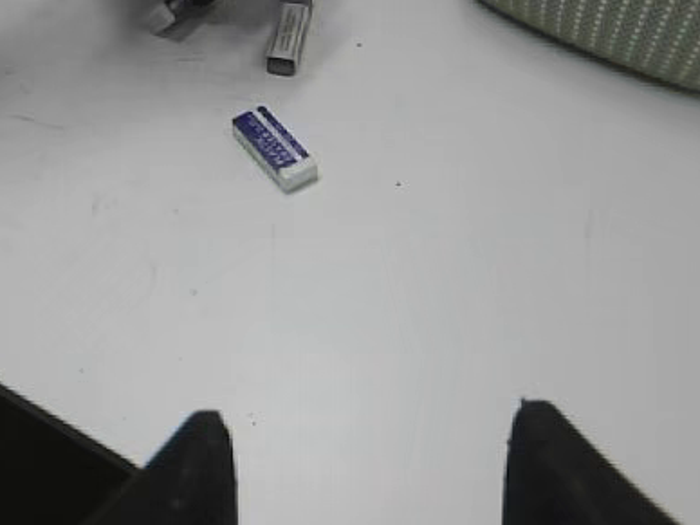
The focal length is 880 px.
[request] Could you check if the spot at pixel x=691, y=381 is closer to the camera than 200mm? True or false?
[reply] false
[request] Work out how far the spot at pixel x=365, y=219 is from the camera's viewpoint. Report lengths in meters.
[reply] 0.421m
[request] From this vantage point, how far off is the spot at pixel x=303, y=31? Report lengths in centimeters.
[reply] 49.2cm
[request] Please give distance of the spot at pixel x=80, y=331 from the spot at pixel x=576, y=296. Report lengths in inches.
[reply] 8.6in
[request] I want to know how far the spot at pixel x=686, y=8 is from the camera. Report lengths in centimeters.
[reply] 43.6cm
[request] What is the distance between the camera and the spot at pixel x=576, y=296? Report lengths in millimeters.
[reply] 397mm
